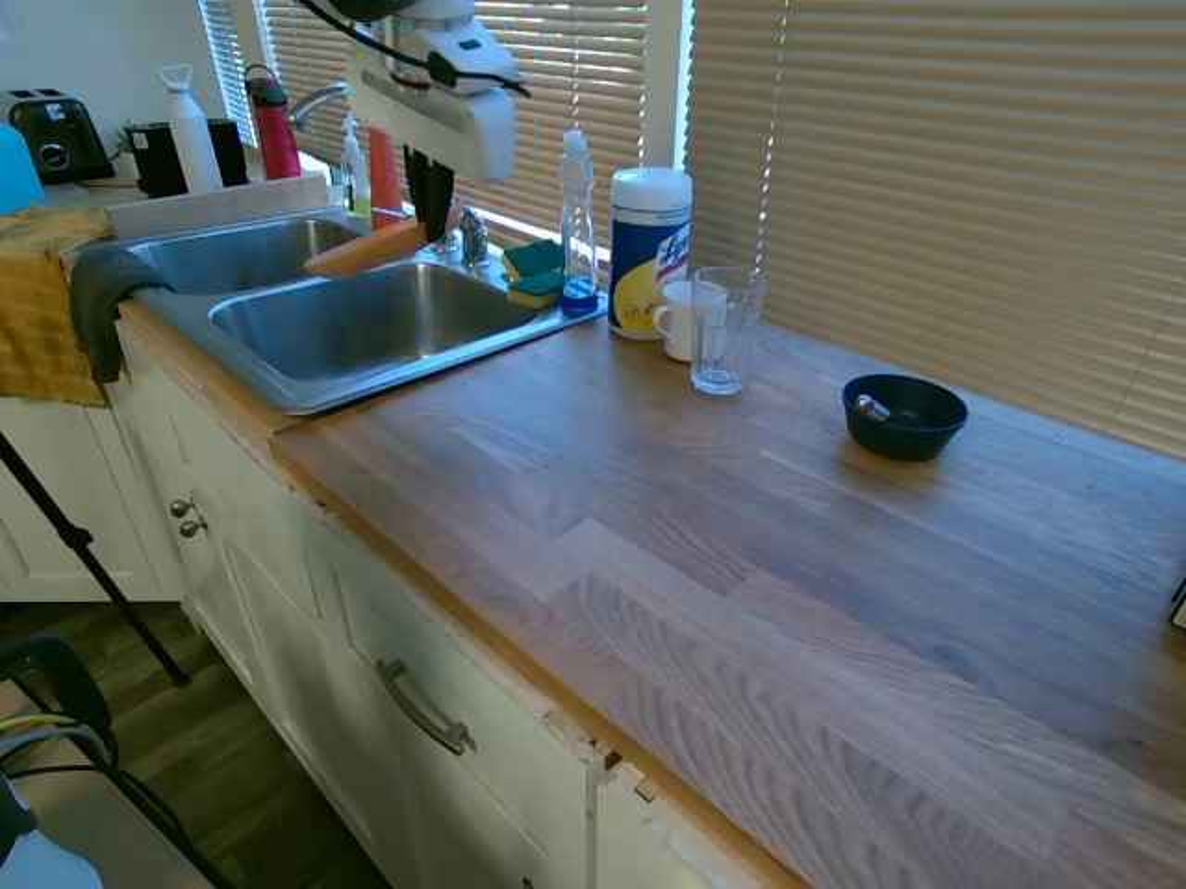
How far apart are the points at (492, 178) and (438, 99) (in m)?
0.08
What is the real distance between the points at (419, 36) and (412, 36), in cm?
0.7
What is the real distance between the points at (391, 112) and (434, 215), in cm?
9.9
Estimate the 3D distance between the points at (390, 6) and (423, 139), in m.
0.15
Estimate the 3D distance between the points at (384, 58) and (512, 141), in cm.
12.4
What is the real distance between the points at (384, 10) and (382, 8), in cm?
0.4
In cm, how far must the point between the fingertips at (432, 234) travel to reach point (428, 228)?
1.8
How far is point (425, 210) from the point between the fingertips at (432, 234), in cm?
3.3
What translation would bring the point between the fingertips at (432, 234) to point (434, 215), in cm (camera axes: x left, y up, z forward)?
-0.9, 0.9, -3.1
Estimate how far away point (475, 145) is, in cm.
62.7
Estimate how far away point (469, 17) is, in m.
0.59
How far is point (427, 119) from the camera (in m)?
0.65
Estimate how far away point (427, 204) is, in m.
0.72
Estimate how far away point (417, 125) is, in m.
0.66
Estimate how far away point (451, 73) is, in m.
0.58
